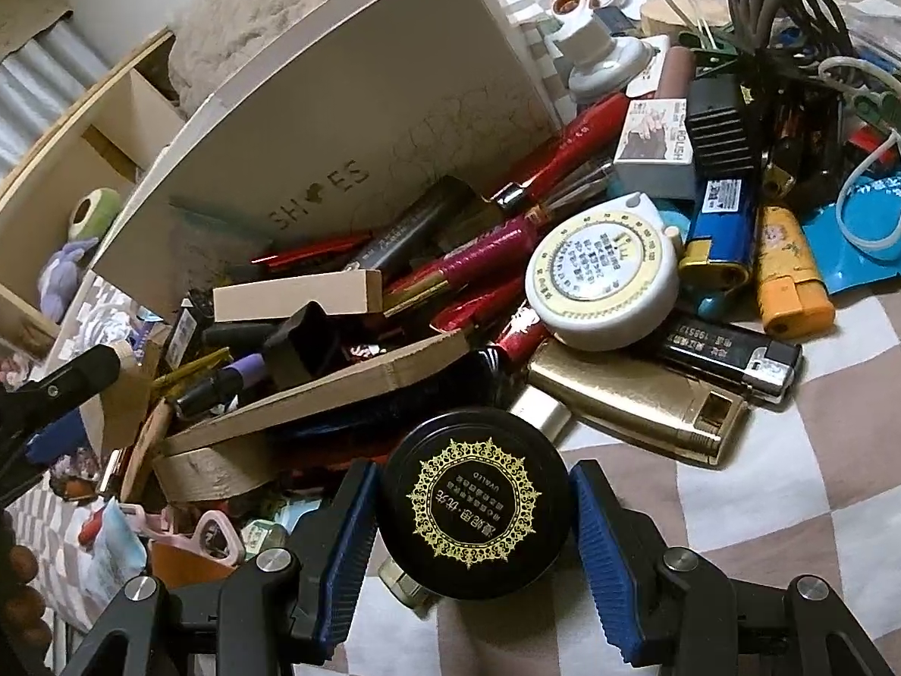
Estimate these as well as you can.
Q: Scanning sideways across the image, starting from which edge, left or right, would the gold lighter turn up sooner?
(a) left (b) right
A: b
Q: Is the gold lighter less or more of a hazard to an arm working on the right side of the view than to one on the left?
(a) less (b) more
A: b
